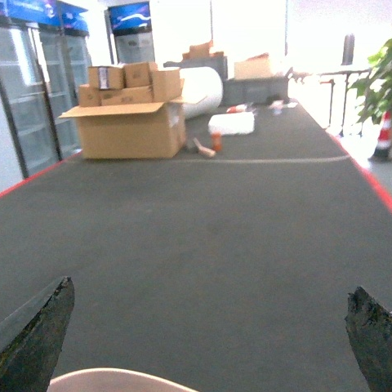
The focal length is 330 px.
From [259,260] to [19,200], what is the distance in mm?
882

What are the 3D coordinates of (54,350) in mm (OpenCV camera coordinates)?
(-39, 43, 86)

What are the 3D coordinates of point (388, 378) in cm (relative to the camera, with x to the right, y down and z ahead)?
(4.8, 4.6, 8.2)

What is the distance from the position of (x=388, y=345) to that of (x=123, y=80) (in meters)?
1.504

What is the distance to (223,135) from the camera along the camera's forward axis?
6.160 feet

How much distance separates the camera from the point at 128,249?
763mm

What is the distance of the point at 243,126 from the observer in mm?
1858

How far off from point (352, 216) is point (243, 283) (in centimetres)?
40.0

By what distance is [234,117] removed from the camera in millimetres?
1900

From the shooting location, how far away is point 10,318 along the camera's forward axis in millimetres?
76

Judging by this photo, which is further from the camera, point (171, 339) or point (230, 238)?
point (230, 238)

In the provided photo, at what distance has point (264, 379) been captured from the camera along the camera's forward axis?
0.427 meters

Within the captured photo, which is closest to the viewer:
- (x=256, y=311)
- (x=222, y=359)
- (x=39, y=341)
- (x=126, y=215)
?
(x=39, y=341)

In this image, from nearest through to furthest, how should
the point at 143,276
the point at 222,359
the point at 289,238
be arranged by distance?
the point at 222,359, the point at 143,276, the point at 289,238

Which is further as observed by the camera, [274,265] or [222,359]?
[274,265]

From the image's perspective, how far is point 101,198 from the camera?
1.091m

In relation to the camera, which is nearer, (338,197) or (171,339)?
(171,339)

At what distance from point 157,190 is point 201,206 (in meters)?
0.216

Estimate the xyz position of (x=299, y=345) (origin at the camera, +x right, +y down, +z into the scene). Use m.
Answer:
(0.151, 0.219, 0.477)

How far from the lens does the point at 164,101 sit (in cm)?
138.1

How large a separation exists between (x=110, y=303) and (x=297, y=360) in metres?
0.329

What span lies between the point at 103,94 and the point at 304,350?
132.3 cm

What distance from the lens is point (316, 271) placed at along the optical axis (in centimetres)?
64.3
